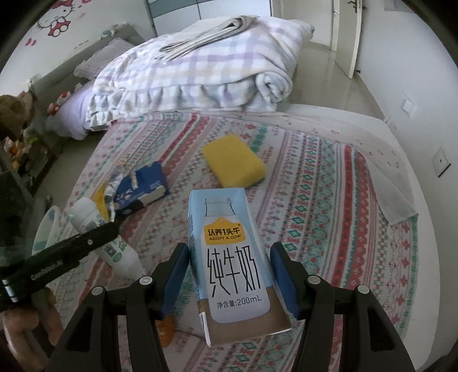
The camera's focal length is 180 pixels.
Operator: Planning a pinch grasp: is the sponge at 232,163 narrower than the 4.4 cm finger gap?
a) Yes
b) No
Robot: b
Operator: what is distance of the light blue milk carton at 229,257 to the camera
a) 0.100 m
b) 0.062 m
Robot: a
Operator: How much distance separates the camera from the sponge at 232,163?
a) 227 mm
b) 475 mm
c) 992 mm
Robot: a
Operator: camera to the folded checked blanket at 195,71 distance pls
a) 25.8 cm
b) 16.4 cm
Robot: a
